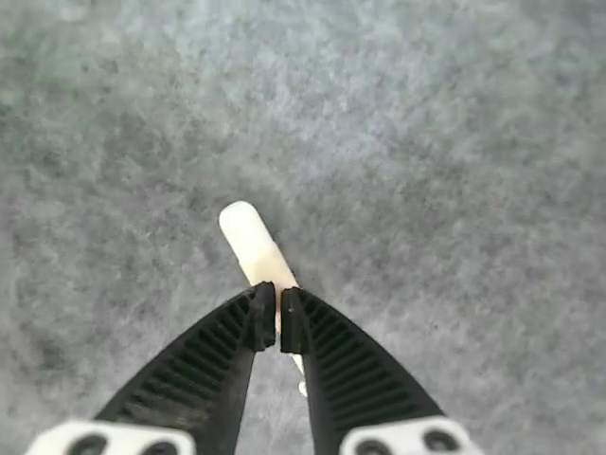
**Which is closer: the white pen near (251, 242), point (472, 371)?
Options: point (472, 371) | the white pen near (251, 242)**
the white pen near (251, 242)

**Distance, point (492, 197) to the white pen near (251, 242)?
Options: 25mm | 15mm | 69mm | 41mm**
69mm

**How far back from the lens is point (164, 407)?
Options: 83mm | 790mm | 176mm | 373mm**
83mm

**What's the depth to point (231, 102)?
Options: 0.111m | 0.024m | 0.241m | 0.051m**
0.111m

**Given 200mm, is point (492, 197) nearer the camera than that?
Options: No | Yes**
Yes

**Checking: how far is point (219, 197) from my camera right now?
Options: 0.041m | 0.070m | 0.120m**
0.120m

